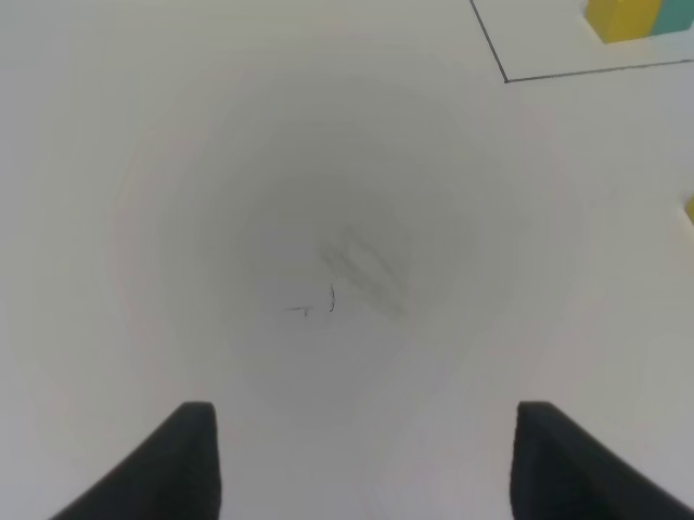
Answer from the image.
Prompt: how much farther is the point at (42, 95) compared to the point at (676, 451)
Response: 152 mm

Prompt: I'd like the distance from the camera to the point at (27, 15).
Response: 514 mm

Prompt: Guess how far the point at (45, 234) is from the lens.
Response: 394 mm

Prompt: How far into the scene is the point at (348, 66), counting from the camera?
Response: 471 mm

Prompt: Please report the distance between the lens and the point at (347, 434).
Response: 319 mm

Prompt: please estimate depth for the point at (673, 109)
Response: 436 mm

